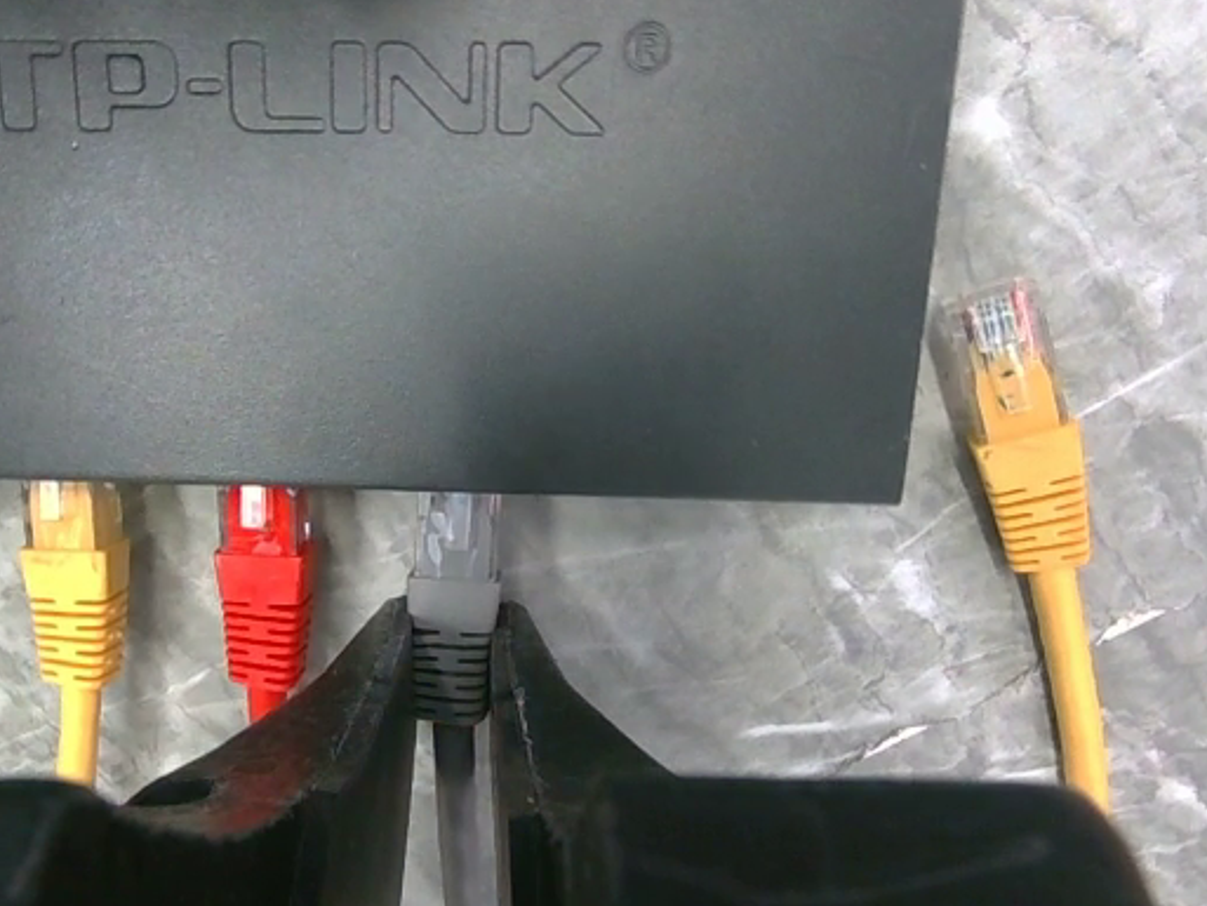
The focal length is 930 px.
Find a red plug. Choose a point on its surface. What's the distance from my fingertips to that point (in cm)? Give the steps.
Where the fingertips would meet: at (452, 623), depth: about 14.9 cm
Red plug: at (262, 582), depth: about 13.5 cm
Ahead = object depth - fingertip depth = 13.5 - 14.9 = -1.4 cm
Right of the fingertips: about -2.7 cm
Down from the fingertips: about -0.8 cm
Distance = sqrt(ahead^2 + right^2 + down^2) = sqrt((-1.4)^2 + (-2.7)^2 + (-0.8)^2) = 3.1 cm
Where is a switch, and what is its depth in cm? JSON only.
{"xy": [328, 255], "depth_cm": 11.6}
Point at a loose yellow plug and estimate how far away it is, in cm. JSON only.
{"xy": [1022, 431], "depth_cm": 12.9}
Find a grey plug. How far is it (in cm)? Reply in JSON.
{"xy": [452, 568], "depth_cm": 13.4}
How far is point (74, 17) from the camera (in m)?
0.111
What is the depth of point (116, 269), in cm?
11.8
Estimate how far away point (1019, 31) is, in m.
0.127
